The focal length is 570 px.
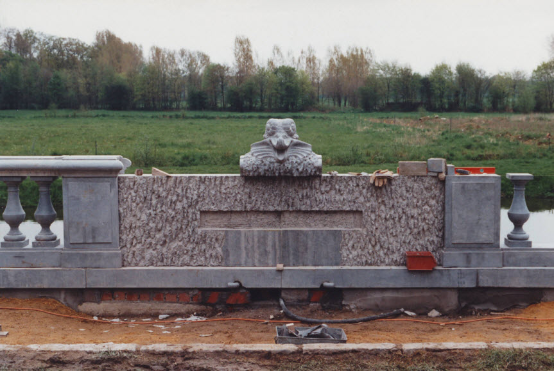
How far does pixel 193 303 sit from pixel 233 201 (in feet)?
3.85

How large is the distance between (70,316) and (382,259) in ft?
10.7

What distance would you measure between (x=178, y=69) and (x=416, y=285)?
3337cm

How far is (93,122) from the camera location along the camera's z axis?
2934cm

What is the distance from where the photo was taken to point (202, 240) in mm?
5977

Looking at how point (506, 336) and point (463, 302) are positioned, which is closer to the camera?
point (506, 336)

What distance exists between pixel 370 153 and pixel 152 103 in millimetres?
18303

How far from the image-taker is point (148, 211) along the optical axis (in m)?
5.95

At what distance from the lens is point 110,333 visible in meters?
5.38

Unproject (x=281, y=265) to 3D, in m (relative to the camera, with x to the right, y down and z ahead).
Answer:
(0.05, 0.83, 5.91)

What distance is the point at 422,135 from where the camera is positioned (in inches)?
966

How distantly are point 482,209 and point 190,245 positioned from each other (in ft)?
9.94

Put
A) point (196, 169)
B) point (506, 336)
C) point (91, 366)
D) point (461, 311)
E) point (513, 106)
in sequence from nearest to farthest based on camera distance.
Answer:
1. point (91, 366)
2. point (506, 336)
3. point (461, 311)
4. point (196, 169)
5. point (513, 106)

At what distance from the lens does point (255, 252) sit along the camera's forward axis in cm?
600

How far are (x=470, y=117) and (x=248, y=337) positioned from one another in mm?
30075

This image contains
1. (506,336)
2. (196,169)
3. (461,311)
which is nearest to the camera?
(506,336)

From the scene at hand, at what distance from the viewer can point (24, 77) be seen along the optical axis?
3262 cm

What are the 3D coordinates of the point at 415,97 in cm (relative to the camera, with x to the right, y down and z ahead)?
(903, -575, 3750)

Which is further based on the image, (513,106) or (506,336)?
(513,106)

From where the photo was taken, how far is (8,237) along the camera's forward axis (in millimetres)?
6027

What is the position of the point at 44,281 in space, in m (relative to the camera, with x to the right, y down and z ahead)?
(-2.40, 1.00, 5.93)

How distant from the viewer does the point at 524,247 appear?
602 cm

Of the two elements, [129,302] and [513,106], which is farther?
[513,106]
